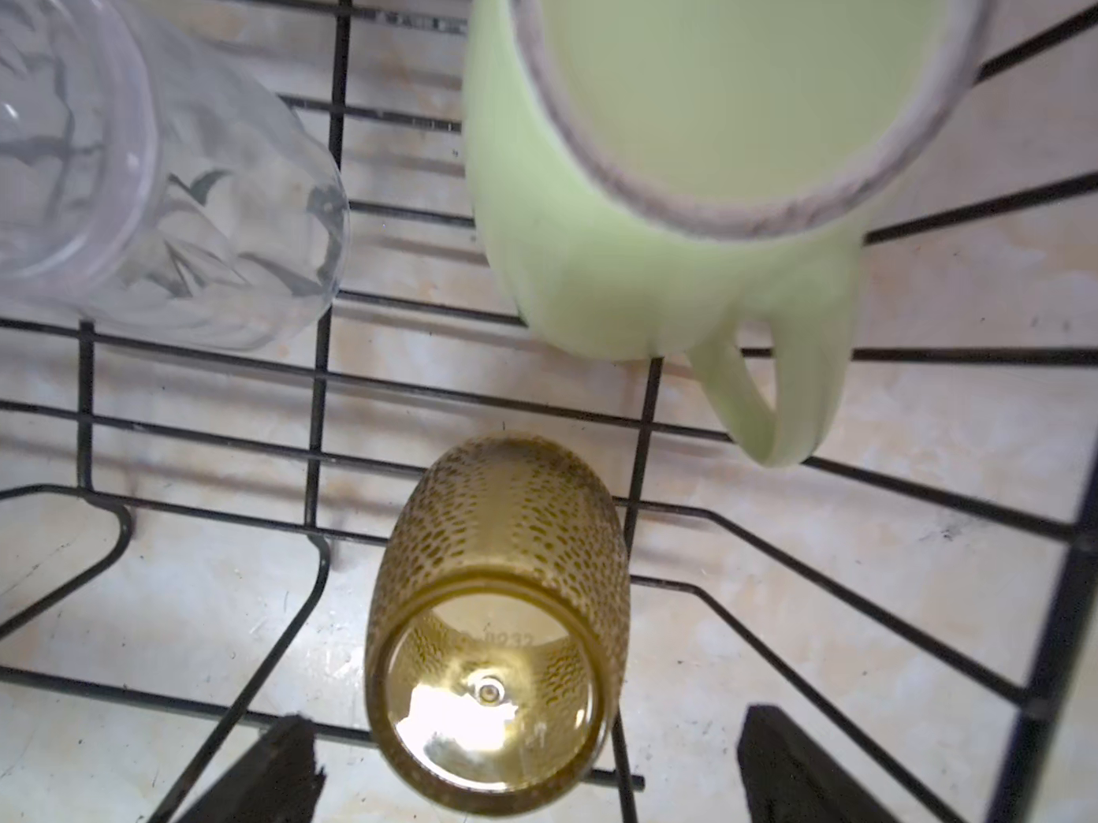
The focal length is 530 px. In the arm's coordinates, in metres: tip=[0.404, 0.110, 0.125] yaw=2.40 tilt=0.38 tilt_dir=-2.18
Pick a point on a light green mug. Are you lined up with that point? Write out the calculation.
Light green mug: at (694, 135)
Spot straight below the gripper: (527, 688)
Offset right in the picture ≈ 0.023 m
Offset up in the picture ≈ 0.089 m
Picture right, in the arm's axes = (cos(yaw), sin(yaw)) = (cos(2.40), sin(2.40)) = (-0.737, 0.675)
Picture up, in the arm's axes = (-sin(yaw), cos(yaw)) = (-0.675, -0.737)
Move = offset right · picture right + offset up · picture up = 0.023 · (-0.737, 0.675) + 0.089 · (-0.675, -0.737) = (-0.077, -0.050) m
New position = tip + move = (0.404, 0.110) + (-0.077, -0.050) = (0.327, 0.060) m
Length of the move = √((-0.077)² + (-0.050)²) = 0.092 m
Lined up (within 0.02 m)? 0.092 ≥ 0.02, so no
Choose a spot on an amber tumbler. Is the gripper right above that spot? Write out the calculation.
Amber tumbler: at (463, 739)
Spot straight below the gripper: (527, 688)
Offset right in the picture ≈ -0.013 m
Offset up in the picture ≈ -0.009 m
Picture right, in the arm's axes = (cos(yaw), sin(yaw)) = (cos(2.40), sin(2.40)) = (-0.737, 0.675)
Picture up, in the arm's axes = (-sin(yaw), cos(yaw)) = (-0.675, -0.737)
Move = offset right · picture right + offset up · picture up = -0.013 · (-0.737, 0.675) + (-0.009) · (-0.675, -0.737) = (0.016, -0.002) m
New position = tip + move = (0.404, 0.110) + (0.016, -0.002) = (0.420, 0.108) m
Length of the move = √(0.016² + (-0.002)²) = 0.016 m
Lined up (within 0.02 m)? 0.016 < 0.02, so yes
